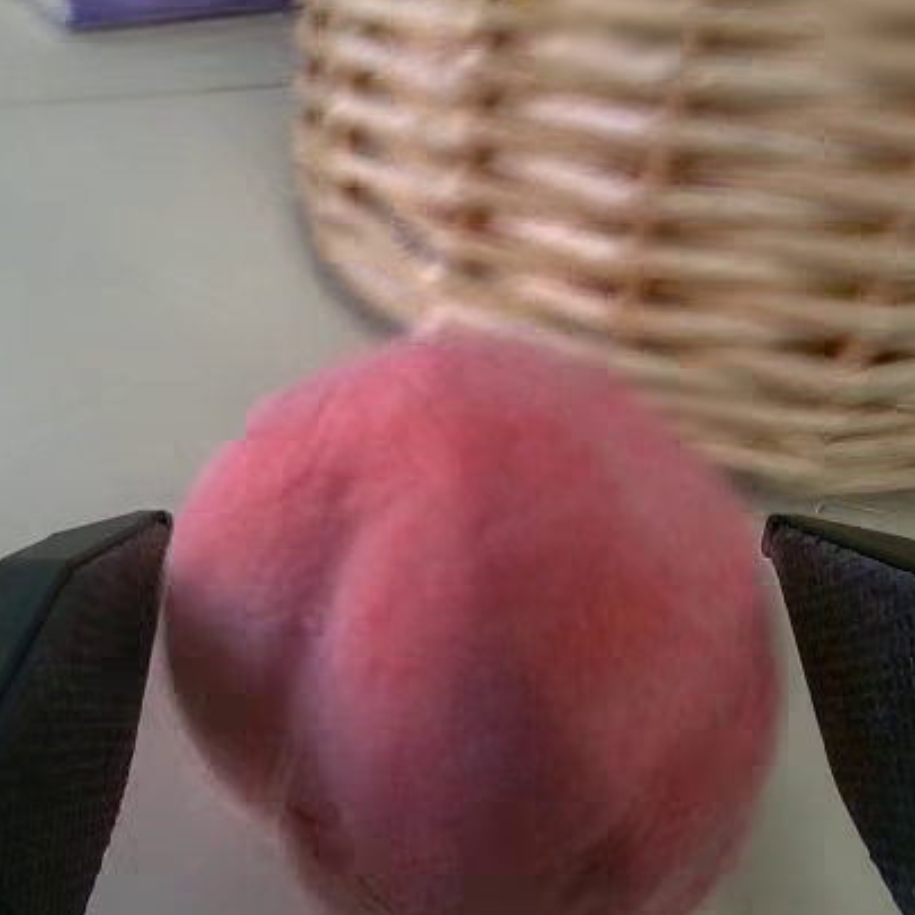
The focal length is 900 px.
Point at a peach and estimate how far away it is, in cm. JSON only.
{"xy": [459, 656], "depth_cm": 7.3}
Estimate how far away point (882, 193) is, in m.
0.120
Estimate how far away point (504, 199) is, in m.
0.143
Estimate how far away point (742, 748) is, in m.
0.080
